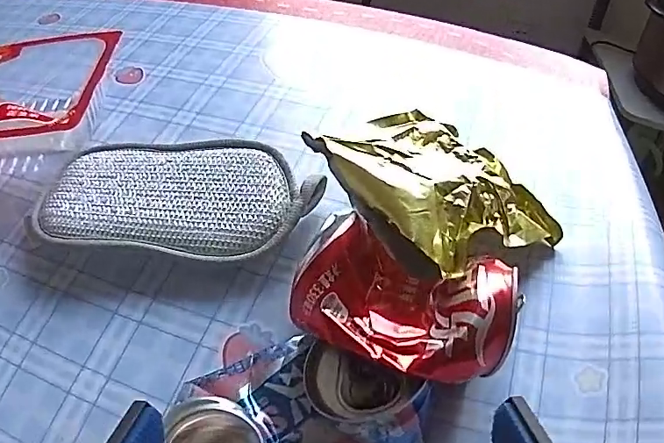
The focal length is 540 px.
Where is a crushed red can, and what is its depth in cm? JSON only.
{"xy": [447, 330], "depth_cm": 22.0}
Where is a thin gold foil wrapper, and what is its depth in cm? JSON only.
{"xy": [452, 199], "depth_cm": 26.1}
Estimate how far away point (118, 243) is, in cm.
27.9
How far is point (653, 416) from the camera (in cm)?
22.1
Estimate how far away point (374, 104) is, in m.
0.393
